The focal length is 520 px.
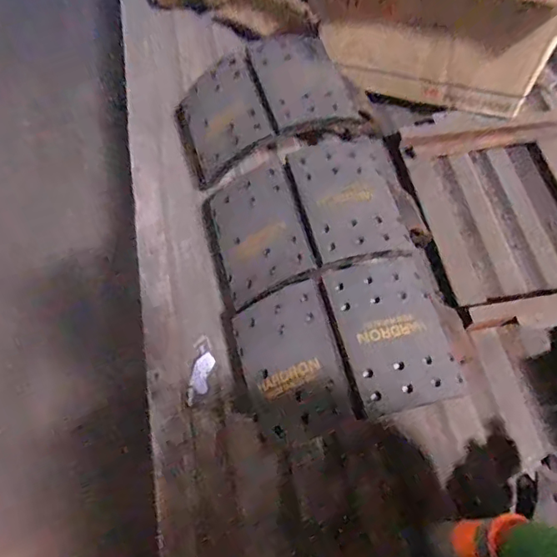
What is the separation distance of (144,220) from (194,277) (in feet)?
0.44

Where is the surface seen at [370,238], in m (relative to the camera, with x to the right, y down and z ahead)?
(0.130, -0.057, 0.731)

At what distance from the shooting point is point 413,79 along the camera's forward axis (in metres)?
0.94

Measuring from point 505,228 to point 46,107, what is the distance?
165.0cm

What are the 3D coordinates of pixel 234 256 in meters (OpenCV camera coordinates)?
(-0.066, -0.033, 0.780)

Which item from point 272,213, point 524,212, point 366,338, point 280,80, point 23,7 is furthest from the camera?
point 23,7

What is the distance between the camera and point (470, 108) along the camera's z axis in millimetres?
959

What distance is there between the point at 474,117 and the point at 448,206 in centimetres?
18.4

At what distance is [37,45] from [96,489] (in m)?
1.52

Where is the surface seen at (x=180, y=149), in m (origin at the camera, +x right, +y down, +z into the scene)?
(-0.185, -0.243, 0.975)

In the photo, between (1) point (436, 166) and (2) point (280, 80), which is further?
(1) point (436, 166)

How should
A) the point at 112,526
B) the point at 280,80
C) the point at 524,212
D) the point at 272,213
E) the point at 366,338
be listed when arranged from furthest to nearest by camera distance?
the point at 112,526 > the point at 524,212 > the point at 280,80 > the point at 272,213 > the point at 366,338

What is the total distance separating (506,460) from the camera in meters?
0.75

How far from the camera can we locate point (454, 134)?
3.196ft

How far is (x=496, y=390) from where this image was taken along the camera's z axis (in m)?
0.79

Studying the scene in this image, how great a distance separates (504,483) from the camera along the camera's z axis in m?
0.73

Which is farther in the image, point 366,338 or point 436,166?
point 436,166

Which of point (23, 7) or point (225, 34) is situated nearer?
point (225, 34)

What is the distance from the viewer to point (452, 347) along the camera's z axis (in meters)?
0.69

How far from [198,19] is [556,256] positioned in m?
0.86

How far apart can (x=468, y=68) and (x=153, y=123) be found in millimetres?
583

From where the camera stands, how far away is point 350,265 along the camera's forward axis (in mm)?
704

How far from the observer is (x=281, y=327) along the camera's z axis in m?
0.71
